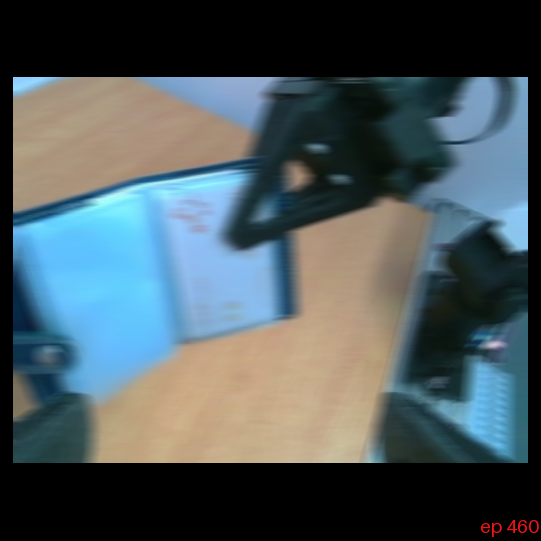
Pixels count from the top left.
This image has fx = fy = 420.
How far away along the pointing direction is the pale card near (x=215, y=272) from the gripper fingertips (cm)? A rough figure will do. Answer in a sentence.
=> The remaining forward travel before the fingers are even with the pale card near (x=215, y=272) is 14 cm.
